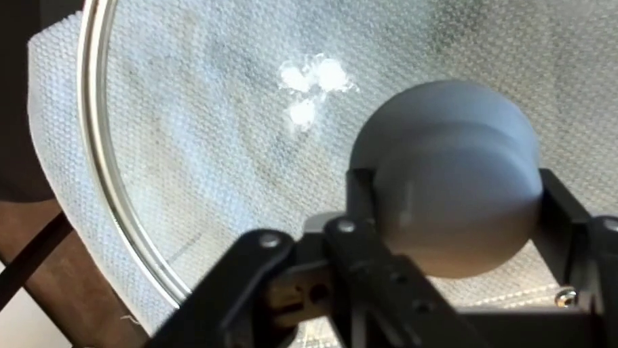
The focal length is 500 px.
depth of the spot at pixel (x=41, y=114) relative to the spot at pixel (x=439, y=264), how much more
Reply in plain English. Answer: The additional distance from the camera to the spot at pixel (x=41, y=114), beyond the spot at pixel (x=439, y=264), is 20.7 centimeters.
Can you tell me whether the spot at pixel (x=369, y=304) or the spot at pixel (x=52, y=1) is closer to the camera? Reply in plain English. Answer: Comparing the spot at pixel (x=369, y=304) with the spot at pixel (x=52, y=1), the nearer to the camera is the spot at pixel (x=369, y=304).
Straight-line distance, the spot at pixel (x=408, y=183) to the spot at pixel (x=439, y=264)? Reply in plain English. Answer: Taking depth into account, the spot at pixel (x=408, y=183) and the spot at pixel (x=439, y=264) are 2.9 centimeters apart.
How far is the spot at pixel (x=299, y=3) from me, looking through this camera? Reply in plain English. Answer: In this image, the depth of the spot at pixel (x=299, y=3) is roughly 27.7 centimeters.
Which one is farther, camera-wise: the spot at pixel (x=408, y=183) or the spot at pixel (x=60, y=292)? Reply in plain English. Answer: From the camera's viewpoint, the farther of the spot at pixel (x=408, y=183) and the spot at pixel (x=60, y=292) is the spot at pixel (x=60, y=292).
What's the as-the-crow-flies distance from the spot at pixel (x=369, y=304) to the spot at pixel (x=299, y=3)? Reply in plain English. Answer: The distance separating the spot at pixel (x=369, y=304) and the spot at pixel (x=299, y=3) is roughly 21.8 centimeters.
Find the real distance, not the image one, between the spot at pixel (x=41, y=114) and the spot at pixel (x=52, y=1). Reply in plain English. Answer: The spot at pixel (x=41, y=114) and the spot at pixel (x=52, y=1) are 8.1 centimeters apart.
